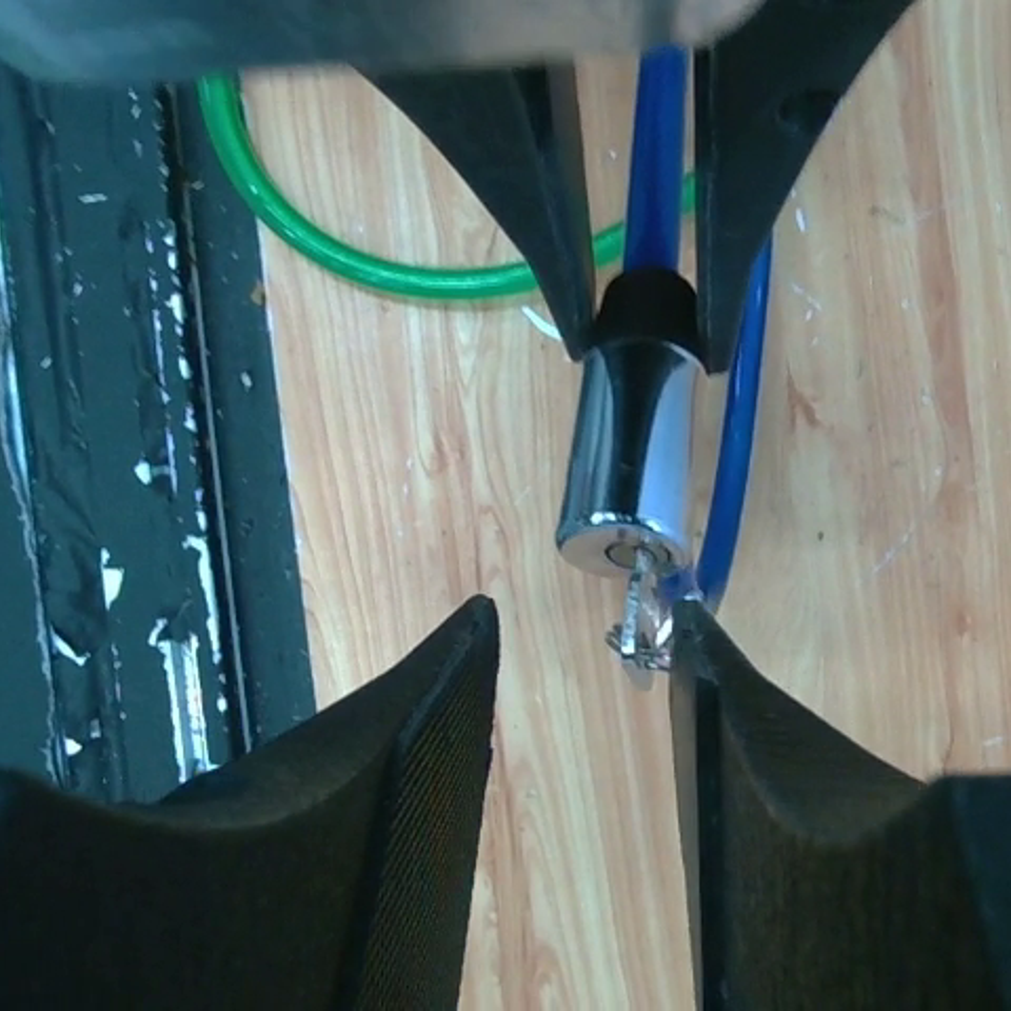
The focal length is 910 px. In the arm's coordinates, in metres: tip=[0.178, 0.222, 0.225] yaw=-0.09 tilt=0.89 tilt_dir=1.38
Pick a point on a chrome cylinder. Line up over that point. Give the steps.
Chrome cylinder: at (622, 517)
Spot straight below the gripper: (543, 559)
Error right in the image: about 0.006 m
Error up in the image: about 0.017 m
Image right, in the arm's axes = (cos(yaw), sin(yaw)) = (cos(-0.09), sin(-0.09)) = (0.996, -0.090)
Image up, in the arm's axes = (-sin(yaw), cos(yaw)) = (0.090, 0.996)
Move = error right * image right + error up * image up = 0.006 * (0.996, -0.090) + 0.017 * (0.090, 0.996) = (0.008, 0.016) m
New position = tip + move = (0.178, 0.222) + (0.008, 0.016) = (0.186, 0.238) m
Distance to move = sqrt(0.008^2 + 0.016^2) = 0.018 m
Lined up before moving (within 0.02 m)? 0.018 < 0.02, so yes
